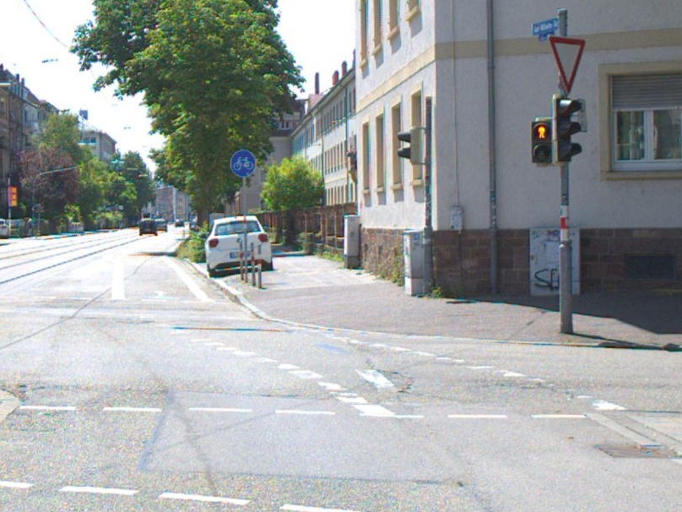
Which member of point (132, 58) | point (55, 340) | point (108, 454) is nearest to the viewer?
point (108, 454)

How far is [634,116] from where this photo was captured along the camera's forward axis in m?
23.2

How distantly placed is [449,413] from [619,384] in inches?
96.7

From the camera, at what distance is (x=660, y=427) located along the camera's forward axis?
10.6m

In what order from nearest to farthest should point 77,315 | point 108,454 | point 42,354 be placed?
point 108,454
point 42,354
point 77,315

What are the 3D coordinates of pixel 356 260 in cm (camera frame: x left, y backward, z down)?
(-39, -3490, 11)

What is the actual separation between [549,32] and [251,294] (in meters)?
10.3

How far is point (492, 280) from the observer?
76.0 feet

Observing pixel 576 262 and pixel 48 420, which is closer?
pixel 48 420

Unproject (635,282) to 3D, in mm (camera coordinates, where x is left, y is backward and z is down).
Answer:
(-4769, -22781, 411)

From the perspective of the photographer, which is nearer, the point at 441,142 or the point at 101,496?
the point at 101,496

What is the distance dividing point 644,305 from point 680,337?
10.6 feet

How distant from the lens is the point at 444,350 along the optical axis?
637 inches

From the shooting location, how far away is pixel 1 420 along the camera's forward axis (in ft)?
33.5

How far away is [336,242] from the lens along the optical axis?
4174 cm

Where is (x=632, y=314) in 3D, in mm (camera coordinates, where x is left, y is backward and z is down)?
(-4165, -20052, 793)

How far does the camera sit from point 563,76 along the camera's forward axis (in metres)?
18.5

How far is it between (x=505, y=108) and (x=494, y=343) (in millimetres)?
6602

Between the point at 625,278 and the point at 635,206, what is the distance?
44.4 inches

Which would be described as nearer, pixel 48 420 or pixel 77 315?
pixel 48 420

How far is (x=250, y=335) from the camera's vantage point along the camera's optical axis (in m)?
17.9

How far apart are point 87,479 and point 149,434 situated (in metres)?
1.63

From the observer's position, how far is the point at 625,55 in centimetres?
2271
